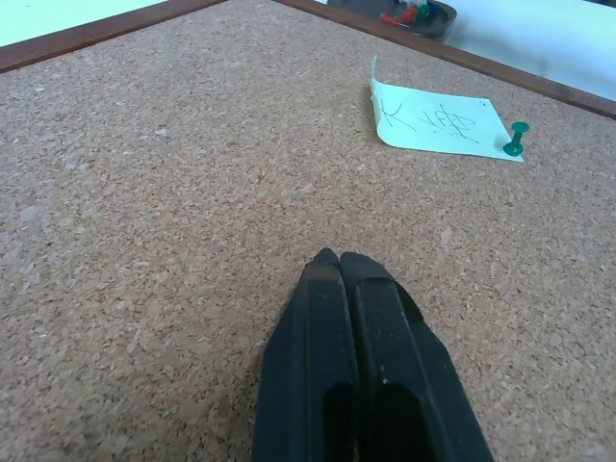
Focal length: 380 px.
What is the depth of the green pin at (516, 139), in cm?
16.3
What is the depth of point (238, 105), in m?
0.16
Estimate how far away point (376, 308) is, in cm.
7.2
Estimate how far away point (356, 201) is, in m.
0.13
